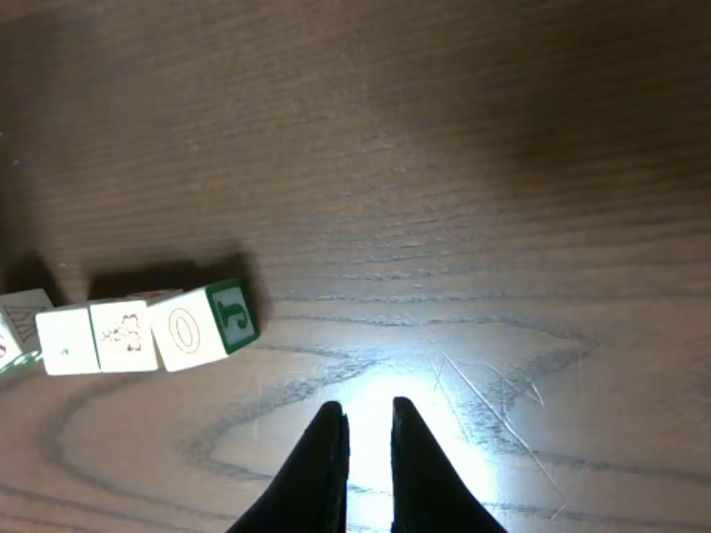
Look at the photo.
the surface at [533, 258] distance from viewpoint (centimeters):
18.5
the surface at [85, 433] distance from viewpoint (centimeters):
25.7
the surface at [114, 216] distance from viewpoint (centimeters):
23.4
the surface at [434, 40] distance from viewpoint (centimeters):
18.5
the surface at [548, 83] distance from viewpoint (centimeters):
17.7
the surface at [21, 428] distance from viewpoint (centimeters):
26.9
